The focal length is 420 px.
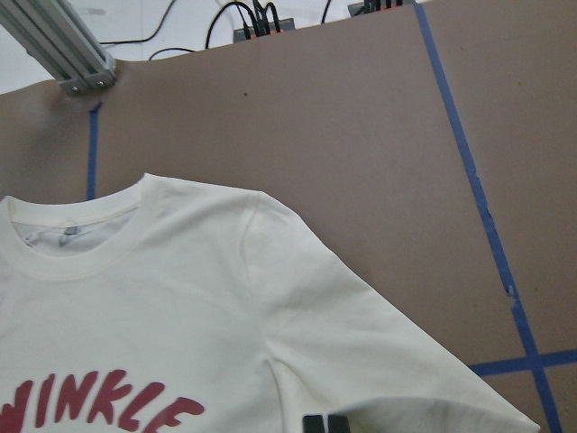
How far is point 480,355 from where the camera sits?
0.348 m

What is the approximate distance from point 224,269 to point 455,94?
0.988 feet

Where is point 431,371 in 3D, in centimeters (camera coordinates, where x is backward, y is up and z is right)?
(-32.4, -12.1, 11.0)

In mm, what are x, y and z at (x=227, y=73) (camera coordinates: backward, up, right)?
(-495, 168, -74)

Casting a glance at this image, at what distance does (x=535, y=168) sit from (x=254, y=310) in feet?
0.983

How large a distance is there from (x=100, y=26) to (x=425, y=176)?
1.990ft

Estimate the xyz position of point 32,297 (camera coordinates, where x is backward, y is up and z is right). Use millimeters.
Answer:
(-425, -84, -263)

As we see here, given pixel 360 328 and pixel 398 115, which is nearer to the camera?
pixel 360 328

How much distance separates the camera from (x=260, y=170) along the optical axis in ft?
1.451

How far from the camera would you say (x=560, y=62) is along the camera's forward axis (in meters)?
0.436

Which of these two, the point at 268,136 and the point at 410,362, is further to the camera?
the point at 268,136

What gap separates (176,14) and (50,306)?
19.76 inches

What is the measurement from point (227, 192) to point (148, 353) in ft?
0.565

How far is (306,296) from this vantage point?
38.6 cm

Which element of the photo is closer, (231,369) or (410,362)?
(410,362)

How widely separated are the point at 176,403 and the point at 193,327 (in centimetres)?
6.5

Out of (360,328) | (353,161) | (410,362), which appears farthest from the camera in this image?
(353,161)

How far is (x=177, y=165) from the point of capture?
460mm

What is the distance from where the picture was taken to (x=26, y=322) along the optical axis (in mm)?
415

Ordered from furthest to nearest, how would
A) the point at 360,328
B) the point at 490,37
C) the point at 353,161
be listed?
the point at 490,37
the point at 353,161
the point at 360,328

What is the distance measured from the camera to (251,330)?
0.381 meters

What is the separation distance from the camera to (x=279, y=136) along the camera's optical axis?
45.4 cm

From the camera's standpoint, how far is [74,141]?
0.492m
